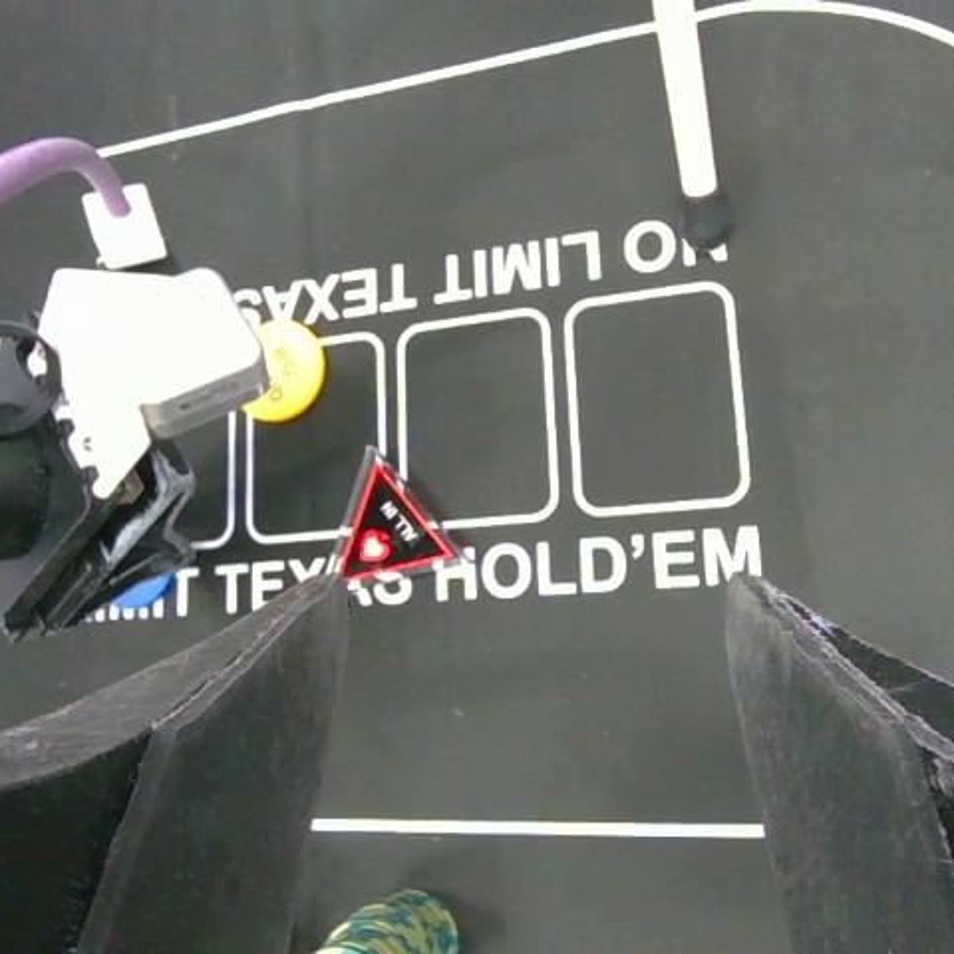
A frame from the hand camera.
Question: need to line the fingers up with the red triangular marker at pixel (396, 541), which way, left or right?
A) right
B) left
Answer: B)

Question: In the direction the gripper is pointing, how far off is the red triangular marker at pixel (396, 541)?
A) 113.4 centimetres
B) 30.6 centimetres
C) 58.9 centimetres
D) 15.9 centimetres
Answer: D)

